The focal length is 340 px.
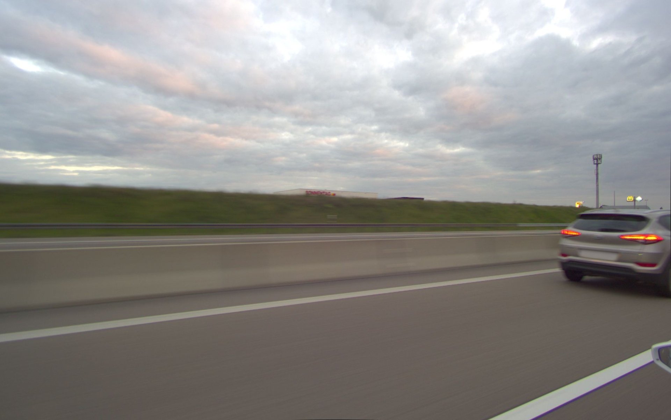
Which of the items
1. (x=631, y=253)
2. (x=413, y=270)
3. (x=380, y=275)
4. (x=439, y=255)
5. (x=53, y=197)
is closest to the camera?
(x=631, y=253)

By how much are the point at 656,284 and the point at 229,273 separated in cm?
781

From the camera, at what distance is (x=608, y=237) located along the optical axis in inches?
214

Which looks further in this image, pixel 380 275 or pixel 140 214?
pixel 140 214

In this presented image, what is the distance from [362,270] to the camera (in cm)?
765

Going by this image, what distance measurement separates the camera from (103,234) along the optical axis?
20.7m

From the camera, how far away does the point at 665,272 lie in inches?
251

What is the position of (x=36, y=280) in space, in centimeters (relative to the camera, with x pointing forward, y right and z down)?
(493, -433, 93)

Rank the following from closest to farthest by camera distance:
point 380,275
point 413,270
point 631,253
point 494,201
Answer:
point 631,253, point 380,275, point 413,270, point 494,201

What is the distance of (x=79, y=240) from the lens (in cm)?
1746

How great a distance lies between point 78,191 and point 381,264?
26.3 metres

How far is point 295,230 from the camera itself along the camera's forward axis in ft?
94.3

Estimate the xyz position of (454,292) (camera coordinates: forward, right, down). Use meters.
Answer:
(6.53, 2.21, 1.46)

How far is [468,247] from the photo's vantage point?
9633 millimetres

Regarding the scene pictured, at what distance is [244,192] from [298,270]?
88.5 ft

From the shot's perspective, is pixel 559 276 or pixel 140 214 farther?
pixel 140 214

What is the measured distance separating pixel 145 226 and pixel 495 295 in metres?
21.1

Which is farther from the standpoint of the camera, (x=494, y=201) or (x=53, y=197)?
(x=494, y=201)

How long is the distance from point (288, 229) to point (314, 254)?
22111 mm

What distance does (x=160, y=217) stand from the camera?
2550 centimetres

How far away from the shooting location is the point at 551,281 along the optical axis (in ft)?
17.4

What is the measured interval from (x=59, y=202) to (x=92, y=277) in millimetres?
24121

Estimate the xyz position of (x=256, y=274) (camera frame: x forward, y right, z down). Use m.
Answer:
(6.56, -1.55, 1.13)
